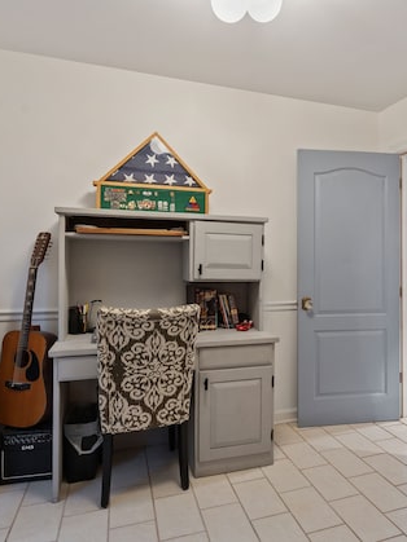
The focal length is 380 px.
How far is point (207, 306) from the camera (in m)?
2.61
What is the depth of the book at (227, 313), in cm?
262.1
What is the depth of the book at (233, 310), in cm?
263.7
